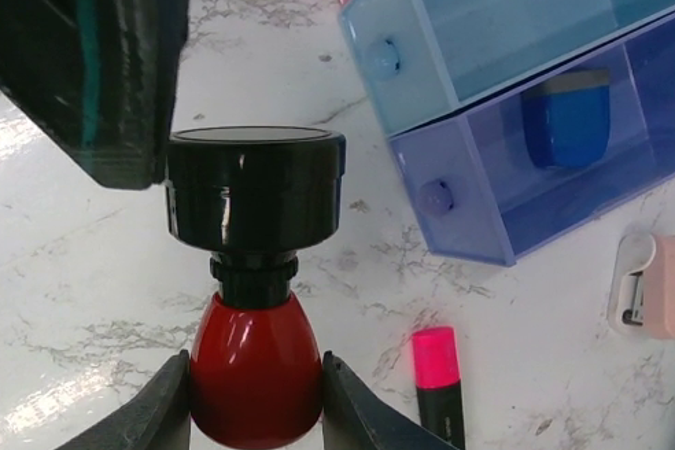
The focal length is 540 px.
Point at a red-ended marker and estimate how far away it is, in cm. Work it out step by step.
Pixel: (436, 366)
Opposite edges: (418, 392), (460, 387)
Apparent size = √((460 − 418)² + (392 − 387)²) = 42 px
True size ≈ 2.5 cm
Distance from the camera = focal length × true size ÷ apparent size = 540 × 2.5 ÷ 42 = 32.1 cm
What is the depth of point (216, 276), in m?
0.124
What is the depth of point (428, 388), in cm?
31.6
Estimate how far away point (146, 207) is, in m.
0.292
